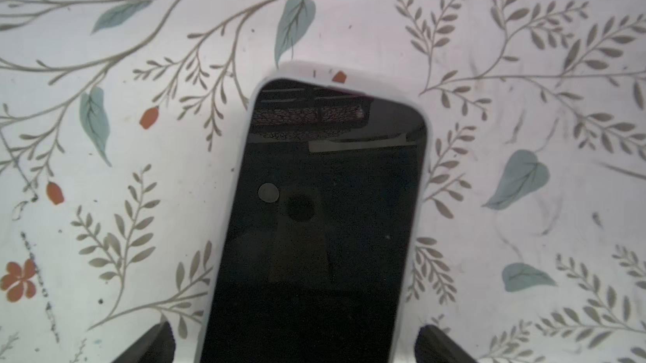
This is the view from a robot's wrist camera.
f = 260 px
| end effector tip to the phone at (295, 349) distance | 0.011 m |
